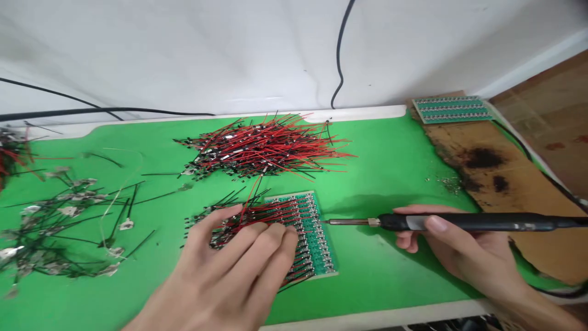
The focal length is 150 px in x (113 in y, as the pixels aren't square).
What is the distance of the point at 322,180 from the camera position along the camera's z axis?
221 millimetres

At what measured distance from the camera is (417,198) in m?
0.214

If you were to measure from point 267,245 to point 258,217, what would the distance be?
8.6cm

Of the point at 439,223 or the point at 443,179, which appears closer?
the point at 439,223

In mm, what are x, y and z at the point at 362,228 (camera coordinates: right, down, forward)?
(95, 111, 197)

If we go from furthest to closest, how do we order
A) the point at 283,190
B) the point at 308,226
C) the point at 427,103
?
the point at 427,103, the point at 283,190, the point at 308,226

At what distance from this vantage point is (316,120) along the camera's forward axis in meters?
0.263

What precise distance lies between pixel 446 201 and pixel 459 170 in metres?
0.070

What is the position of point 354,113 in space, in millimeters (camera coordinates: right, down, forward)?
(115, -127, 267)

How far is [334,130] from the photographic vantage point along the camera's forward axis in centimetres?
25.5

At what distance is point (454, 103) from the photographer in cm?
26.0

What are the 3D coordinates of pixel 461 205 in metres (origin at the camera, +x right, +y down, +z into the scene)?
(0.244, 0.075, 0.211)

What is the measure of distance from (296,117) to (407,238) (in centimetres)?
26.8

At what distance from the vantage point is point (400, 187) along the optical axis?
8.63 inches

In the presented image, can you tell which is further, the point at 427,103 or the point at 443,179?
the point at 427,103

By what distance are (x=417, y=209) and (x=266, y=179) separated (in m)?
0.188

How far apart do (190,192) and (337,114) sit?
0.293 m

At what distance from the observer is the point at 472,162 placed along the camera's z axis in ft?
0.755

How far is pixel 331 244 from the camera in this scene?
19.0cm

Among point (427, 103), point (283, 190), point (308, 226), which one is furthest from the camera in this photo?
point (427, 103)

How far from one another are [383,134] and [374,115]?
0.050m

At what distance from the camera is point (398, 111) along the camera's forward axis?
0.893 feet

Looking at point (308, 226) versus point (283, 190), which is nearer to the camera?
point (308, 226)
